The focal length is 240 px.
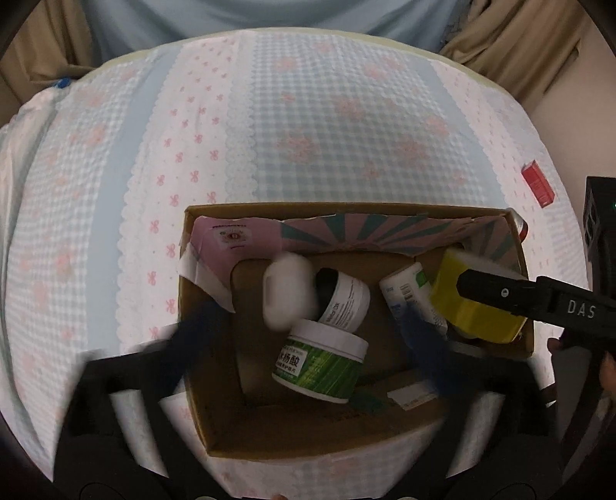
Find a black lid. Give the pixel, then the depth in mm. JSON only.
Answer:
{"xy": [326, 286], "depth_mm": 190}

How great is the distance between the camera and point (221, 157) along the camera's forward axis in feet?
0.873

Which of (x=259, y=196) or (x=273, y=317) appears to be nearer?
(x=273, y=317)

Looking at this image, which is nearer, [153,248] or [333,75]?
[153,248]

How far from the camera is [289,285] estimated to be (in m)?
0.184

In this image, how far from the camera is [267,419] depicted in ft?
0.500

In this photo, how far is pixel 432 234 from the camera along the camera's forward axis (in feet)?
0.679

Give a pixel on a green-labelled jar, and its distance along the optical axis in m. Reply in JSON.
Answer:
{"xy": [321, 362], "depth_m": 0.158}

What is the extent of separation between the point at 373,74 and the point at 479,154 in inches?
10.35

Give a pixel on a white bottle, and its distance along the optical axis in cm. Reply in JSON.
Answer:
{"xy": [410, 296], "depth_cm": 20.2}

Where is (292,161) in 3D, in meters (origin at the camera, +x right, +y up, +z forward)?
(-0.019, 0.096, 0.279)

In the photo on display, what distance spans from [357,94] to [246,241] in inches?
12.69

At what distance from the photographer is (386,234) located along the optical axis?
0.199 metres

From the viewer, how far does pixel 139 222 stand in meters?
0.225

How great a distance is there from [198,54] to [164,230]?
0.391 meters

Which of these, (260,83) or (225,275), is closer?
(225,275)

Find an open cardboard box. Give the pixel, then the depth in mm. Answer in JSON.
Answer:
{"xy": [200, 419], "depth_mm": 97}

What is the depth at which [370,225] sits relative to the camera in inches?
7.01

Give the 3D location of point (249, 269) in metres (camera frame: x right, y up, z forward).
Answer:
(-0.056, -0.028, 0.223)

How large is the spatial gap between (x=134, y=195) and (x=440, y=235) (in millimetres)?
352

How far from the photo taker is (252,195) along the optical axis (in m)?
0.257

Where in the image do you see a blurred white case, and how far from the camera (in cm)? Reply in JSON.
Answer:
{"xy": [287, 294], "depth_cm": 18.2}
